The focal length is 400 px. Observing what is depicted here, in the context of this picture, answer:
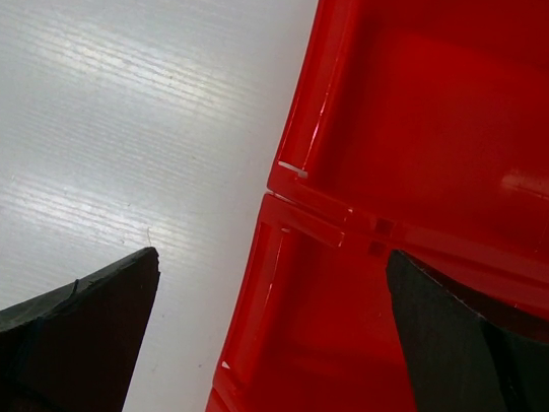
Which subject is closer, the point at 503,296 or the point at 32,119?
the point at 503,296

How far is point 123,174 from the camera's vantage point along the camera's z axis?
25.3 cm

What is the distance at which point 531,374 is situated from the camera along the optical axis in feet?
0.197

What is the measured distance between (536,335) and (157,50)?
23.9 centimetres

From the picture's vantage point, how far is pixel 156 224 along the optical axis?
0.256 m

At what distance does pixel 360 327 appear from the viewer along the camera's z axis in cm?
25.2

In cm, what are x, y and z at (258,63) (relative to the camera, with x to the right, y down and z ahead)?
(-1.0, -8.5, 23.7)

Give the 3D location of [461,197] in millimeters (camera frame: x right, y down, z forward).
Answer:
(112, -5, 236)

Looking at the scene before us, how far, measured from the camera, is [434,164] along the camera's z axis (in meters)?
0.235

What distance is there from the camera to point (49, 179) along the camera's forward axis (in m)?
0.258

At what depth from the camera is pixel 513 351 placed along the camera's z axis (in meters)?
0.065

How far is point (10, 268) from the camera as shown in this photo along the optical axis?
269 mm

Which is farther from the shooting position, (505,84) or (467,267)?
(505,84)

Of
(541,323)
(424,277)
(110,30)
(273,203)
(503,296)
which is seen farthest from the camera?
(110,30)

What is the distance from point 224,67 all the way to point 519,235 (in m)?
0.205

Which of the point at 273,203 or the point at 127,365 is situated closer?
the point at 127,365

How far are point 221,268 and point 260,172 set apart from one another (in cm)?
6.7

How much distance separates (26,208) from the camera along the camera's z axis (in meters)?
0.262

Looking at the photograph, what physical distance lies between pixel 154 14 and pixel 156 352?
0.215 metres

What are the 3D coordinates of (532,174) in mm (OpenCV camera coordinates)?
(153, -19, 231)

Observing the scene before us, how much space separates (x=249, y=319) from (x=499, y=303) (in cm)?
14.9

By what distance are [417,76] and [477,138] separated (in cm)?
5.1

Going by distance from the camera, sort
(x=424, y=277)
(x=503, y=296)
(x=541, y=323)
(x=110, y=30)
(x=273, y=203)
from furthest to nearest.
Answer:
1. (x=110, y=30)
2. (x=273, y=203)
3. (x=503, y=296)
4. (x=424, y=277)
5. (x=541, y=323)
